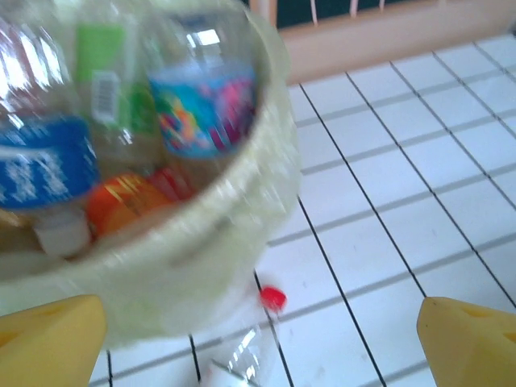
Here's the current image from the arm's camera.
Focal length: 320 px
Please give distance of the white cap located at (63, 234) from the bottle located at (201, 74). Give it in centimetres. 13.8
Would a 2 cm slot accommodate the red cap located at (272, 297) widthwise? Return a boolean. false
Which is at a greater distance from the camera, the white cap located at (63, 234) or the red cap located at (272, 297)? red cap
